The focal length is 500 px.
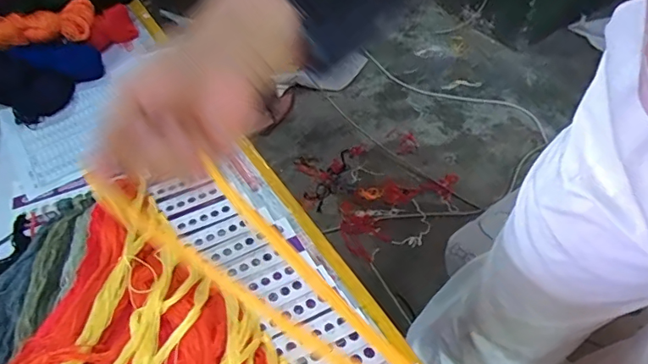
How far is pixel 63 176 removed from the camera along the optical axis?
64.5 cm

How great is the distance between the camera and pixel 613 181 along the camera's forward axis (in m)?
0.46

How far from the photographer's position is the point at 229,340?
440 mm

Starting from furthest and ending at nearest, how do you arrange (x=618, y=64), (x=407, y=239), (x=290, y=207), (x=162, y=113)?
(x=407, y=239)
(x=290, y=207)
(x=618, y=64)
(x=162, y=113)

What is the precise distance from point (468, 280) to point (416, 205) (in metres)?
0.62

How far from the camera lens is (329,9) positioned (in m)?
0.29

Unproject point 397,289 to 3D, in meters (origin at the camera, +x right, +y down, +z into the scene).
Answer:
(0.179, 0.262, 1.235)

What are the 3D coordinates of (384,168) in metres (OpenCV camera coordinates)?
(0.183, -0.043, 1.551)

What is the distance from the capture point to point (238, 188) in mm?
596

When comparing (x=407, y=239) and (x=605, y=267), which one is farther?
(x=407, y=239)

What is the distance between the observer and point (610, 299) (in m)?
0.52

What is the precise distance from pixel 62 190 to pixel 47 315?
20.6cm

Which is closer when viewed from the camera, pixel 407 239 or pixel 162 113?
pixel 162 113

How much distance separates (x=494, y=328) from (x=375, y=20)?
0.48 meters

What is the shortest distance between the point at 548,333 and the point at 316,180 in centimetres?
99.1

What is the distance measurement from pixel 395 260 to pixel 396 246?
43mm

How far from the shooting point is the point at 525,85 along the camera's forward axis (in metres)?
1.79

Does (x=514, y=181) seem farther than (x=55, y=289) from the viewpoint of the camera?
Yes

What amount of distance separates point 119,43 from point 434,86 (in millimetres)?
1195

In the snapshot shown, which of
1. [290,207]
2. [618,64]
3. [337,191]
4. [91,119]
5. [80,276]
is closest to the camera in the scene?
[618,64]

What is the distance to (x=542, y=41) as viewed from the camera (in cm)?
186.3

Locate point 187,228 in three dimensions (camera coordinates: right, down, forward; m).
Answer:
(-0.157, 0.054, 0.567)

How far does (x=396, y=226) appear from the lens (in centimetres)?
137.2
